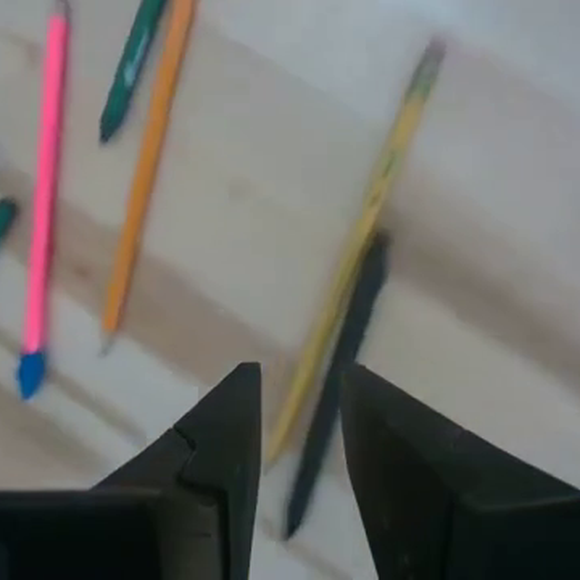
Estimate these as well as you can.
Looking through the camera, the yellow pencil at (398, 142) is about 20.3 cm away.
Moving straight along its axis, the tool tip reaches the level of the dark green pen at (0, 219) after 14.0 cm.
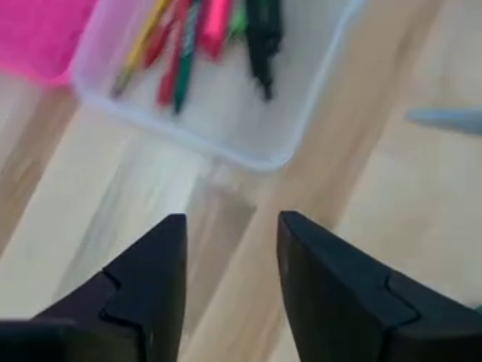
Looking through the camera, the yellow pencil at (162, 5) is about 28.6 cm away.
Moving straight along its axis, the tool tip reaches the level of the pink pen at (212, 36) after 18.2 cm.
